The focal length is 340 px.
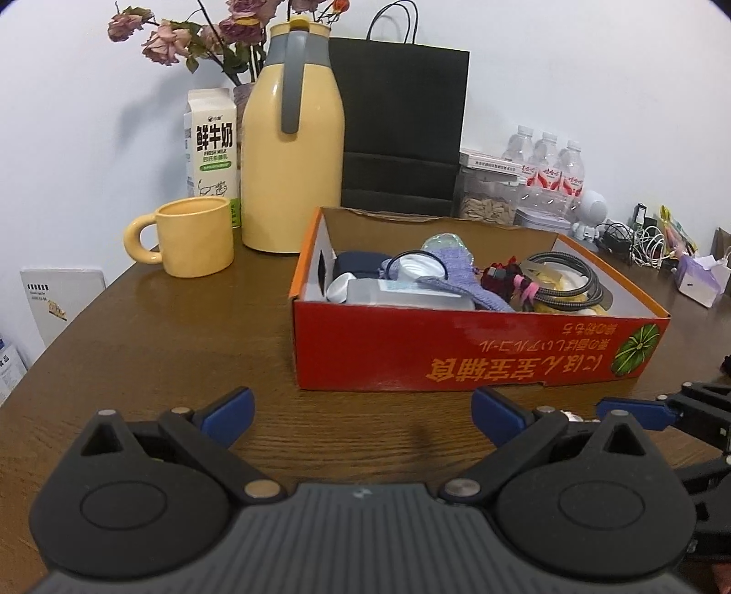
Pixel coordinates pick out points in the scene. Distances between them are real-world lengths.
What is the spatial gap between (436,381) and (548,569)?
0.630ft

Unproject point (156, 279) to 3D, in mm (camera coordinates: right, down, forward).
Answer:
(-246, -30, 352)

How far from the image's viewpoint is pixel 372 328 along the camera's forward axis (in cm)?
19.9

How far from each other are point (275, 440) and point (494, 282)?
238mm

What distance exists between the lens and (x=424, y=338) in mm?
204

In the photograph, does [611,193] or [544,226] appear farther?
[611,193]

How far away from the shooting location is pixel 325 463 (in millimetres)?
177

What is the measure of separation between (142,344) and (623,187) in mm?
983

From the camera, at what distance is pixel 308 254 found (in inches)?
9.91

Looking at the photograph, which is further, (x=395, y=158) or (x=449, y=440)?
(x=395, y=158)

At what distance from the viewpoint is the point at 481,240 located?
41.4 cm

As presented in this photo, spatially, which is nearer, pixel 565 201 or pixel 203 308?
pixel 203 308

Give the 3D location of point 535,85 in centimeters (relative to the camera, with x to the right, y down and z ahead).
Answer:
(35.7, -45.6, 53.2)

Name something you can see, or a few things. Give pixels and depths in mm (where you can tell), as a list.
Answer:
- braided grey cable coil (571, 283)
- milk carton (213, 146): 437 mm
- pale rectangular case (411, 293): 220 mm
- black paper bag (402, 128): 492 mm
- brown tabletop (183, 347): 253 mm
- yellow mug (194, 238): 340 mm

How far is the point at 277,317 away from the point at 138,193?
59.2 centimetres

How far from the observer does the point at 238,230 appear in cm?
50.7

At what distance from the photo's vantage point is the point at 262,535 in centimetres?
4.5

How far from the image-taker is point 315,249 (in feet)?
0.94
